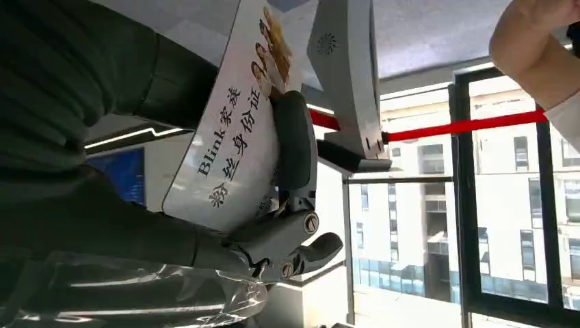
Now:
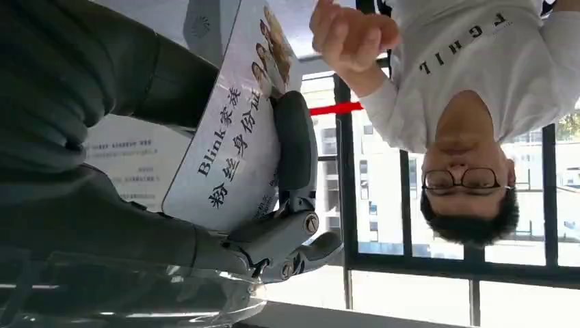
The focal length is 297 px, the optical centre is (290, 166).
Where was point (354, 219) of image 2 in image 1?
[475, 251]
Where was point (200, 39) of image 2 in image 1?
[325, 56]
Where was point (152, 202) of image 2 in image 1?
hidden
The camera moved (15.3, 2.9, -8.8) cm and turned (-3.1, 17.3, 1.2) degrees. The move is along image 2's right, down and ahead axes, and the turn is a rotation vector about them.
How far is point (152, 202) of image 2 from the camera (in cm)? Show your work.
In image 1: hidden, so can't triangulate
Estimated depth ≈ 311.7 cm
